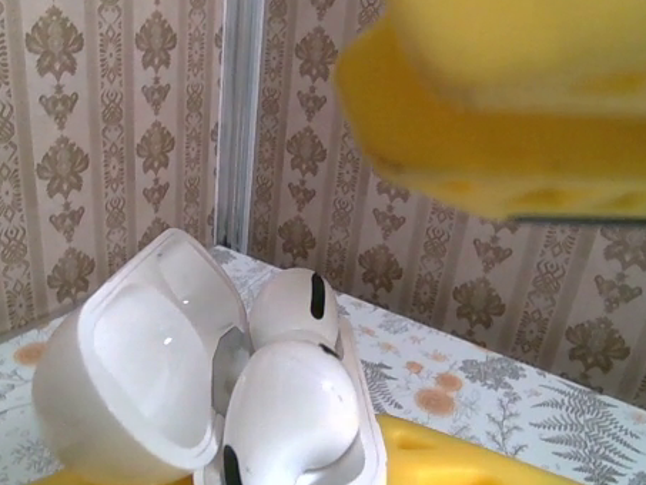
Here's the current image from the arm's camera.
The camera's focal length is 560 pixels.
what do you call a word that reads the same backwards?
a palindrome

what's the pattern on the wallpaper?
brown floral motifs and vertical stripes

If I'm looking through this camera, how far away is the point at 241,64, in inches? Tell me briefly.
Depth: 31.0 in.

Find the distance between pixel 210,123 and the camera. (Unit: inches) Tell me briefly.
Maybe 31.7 in.

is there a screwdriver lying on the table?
No, there's no screwdriver in view.

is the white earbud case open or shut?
open

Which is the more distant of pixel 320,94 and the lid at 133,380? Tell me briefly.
Pixel 320,94, it's more distant.

